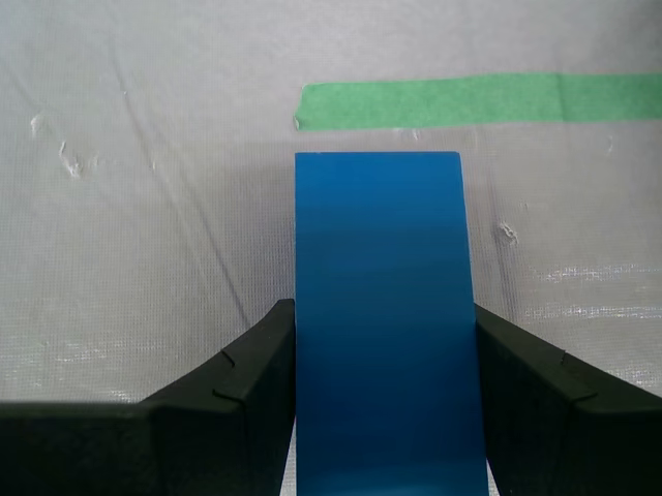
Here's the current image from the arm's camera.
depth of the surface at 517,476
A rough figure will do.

It's 3 in away.

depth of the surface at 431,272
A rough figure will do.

It's 4 in away.

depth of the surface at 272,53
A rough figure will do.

It's 6 in away.

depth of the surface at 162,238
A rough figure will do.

It's 5 in away.

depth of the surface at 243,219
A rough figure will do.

It's 5 in away.

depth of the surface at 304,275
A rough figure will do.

It's 4 in away.

